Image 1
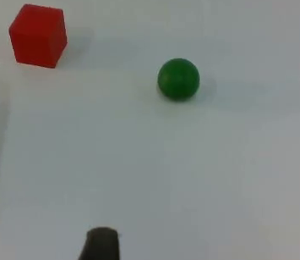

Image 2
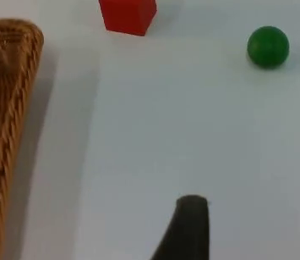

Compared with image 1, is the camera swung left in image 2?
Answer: yes
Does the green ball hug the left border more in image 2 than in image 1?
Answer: no
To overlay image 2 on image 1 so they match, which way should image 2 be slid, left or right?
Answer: left
